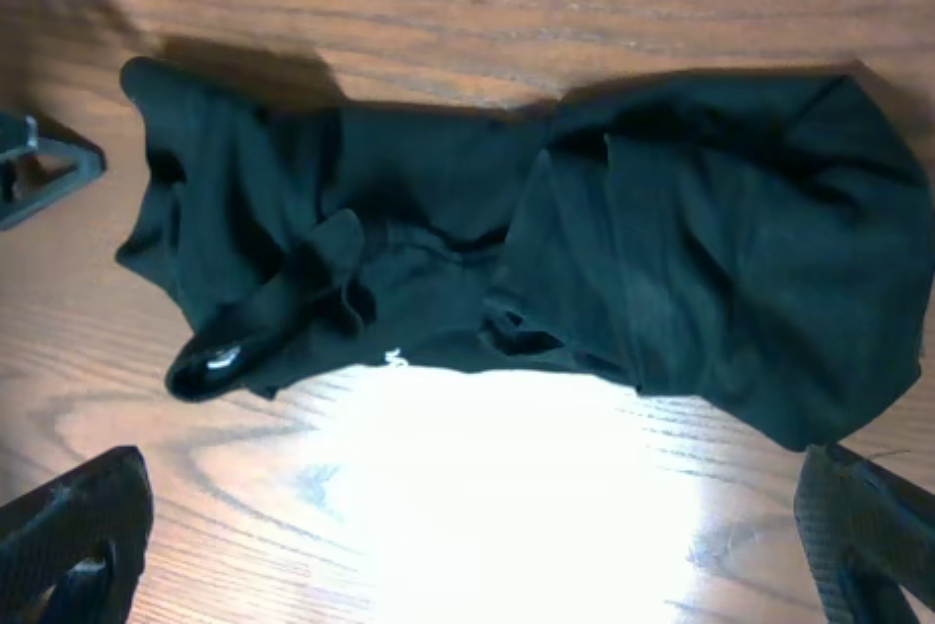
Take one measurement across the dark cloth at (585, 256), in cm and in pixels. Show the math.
Physical size ~ 41.8 cm
Edges: (124, 246), (933, 265)
Size in pixels = sqrt((933 - 124)**2 + (265 - 246)**2) = 809 px
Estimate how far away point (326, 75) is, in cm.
36.3
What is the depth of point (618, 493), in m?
0.360
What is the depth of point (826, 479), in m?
0.086
